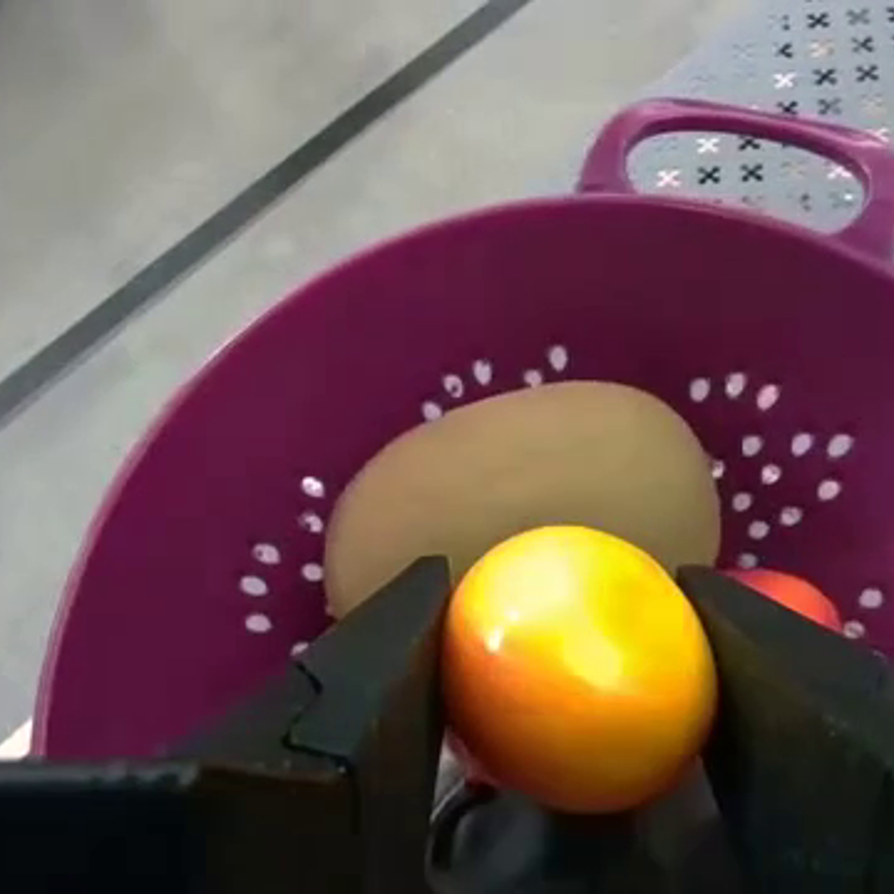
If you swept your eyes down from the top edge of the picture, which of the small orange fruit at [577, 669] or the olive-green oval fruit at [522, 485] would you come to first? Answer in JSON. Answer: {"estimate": "the olive-green oval fruit"}
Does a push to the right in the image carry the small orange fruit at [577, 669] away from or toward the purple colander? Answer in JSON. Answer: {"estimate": "away from"}
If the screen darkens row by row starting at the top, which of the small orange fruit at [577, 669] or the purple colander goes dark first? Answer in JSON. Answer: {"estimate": "the purple colander"}
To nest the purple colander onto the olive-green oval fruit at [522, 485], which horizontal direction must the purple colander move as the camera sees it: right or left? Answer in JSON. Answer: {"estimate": "right"}
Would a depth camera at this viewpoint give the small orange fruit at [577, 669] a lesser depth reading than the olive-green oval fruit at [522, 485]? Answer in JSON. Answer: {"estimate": "yes"}
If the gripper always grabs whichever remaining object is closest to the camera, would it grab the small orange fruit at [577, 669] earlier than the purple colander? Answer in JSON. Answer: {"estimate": "yes"}
